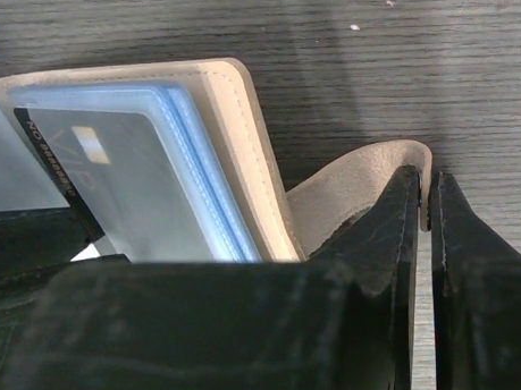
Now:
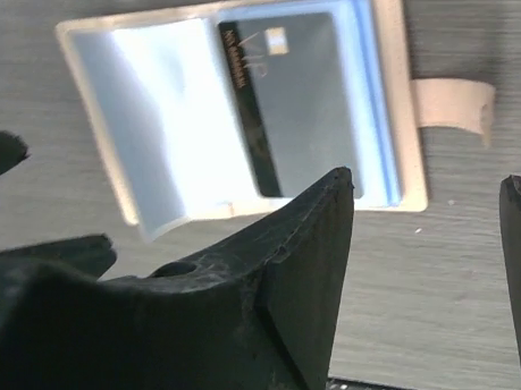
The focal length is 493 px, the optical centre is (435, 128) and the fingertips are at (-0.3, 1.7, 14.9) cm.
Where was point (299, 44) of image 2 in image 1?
[120, 151]
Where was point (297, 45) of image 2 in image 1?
[119, 152]
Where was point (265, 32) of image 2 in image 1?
[71, 130]
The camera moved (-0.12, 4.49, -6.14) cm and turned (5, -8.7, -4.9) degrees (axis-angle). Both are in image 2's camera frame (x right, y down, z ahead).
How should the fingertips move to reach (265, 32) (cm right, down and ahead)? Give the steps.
Same point in image 1: (71, 130)
Lens distortion: small
Without the rotation = (71, 130) rotated by (-5, 8.7, 4.9) degrees = (175, 146)
Disparity in y = 146 − 32 = 114 px
Pixels from centre = 146 − 128 = 18 px
Depth = (focal length × move down − pixels from centre × move ahead) / disparity = (493 × 4.49 − 18 × (-6.14)) / 114 = (2213.57 − (-110.52)) / 114 = 2324.09 / 114 = 20.4 cm
Right of the camera = (x − centre x) × depth / focal length = (265 − 435) × 20.4 / 493 = -7.0 cm
Down from the camera = (y − centre y) × depth / focal length = (32 − 128) × 20.4 / 493 = -4.0 cm
From the fingertips = (right, down, depth) − fingertips = (-7.0, -4.0, 20.4) − (-0.3, 1.7, 14.9) = (-6.7, -5.7, 5.5) cm
Between the fingers? no
